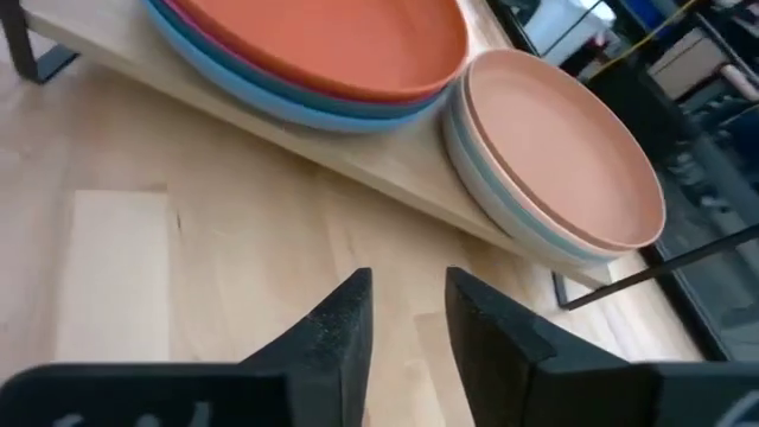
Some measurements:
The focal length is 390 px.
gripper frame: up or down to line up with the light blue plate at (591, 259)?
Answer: down
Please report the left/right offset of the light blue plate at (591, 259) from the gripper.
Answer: right by 13.3 centimetres
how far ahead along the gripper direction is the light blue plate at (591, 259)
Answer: 13.6 centimetres
